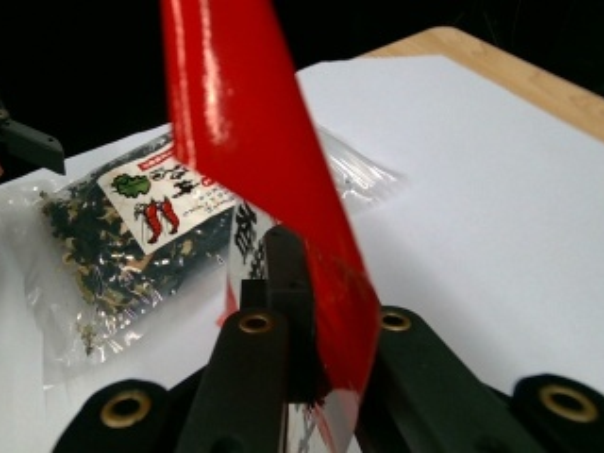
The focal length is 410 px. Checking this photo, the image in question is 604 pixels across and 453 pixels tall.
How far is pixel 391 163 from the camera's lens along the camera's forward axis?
34.3 centimetres

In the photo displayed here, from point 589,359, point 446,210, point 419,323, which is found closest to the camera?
point 419,323

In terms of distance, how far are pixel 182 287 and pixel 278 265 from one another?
195 millimetres

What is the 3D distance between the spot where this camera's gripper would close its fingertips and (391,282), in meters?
0.170

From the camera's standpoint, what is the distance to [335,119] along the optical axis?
38.9 cm

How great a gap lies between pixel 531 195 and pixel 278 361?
299mm

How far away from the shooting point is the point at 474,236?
28.7cm

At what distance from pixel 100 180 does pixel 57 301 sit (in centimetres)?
10.3

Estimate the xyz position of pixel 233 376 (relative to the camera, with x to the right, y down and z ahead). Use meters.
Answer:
(-0.010, 0.022, 0.058)

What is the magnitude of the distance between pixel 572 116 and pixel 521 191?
135 mm

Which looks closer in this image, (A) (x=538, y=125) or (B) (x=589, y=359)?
(B) (x=589, y=359)

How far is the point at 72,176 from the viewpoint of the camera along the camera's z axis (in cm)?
36.6

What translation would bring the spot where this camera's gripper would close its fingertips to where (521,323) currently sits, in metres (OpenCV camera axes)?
(0.126, 0.049, 0.132)

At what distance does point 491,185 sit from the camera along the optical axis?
316 millimetres

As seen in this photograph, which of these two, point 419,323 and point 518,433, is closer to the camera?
point 518,433

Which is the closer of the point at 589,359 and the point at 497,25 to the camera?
the point at 589,359

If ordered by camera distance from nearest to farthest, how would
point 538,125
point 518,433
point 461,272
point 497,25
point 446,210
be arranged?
point 518,433, point 461,272, point 446,210, point 538,125, point 497,25

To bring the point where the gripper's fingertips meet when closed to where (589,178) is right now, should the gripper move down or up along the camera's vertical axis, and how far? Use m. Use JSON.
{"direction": "up", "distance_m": 0.041}

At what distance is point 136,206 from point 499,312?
0.252 metres

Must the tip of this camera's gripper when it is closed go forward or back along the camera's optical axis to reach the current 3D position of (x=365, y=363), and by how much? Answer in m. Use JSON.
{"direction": "back", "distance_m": 0.051}

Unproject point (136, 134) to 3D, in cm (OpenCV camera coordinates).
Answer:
(-16.9, -9.4, 40.6)

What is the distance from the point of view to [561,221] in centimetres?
29.0

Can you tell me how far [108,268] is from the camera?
0.271 m

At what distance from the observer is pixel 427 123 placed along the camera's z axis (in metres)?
0.371

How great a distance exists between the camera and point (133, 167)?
330mm

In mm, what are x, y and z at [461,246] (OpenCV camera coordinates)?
(105, 13, 284)

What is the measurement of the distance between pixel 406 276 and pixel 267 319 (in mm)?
213
